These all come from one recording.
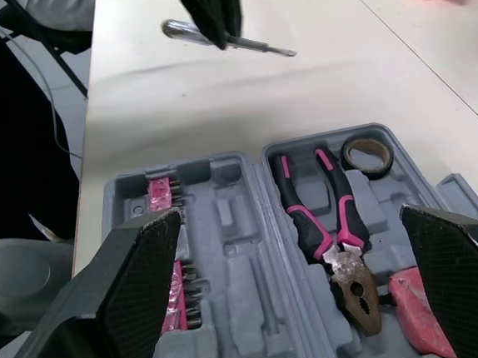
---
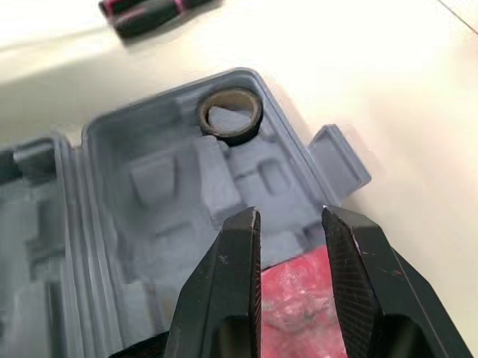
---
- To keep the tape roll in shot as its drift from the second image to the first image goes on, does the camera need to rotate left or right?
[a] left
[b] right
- b
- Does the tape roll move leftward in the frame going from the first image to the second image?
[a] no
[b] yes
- b
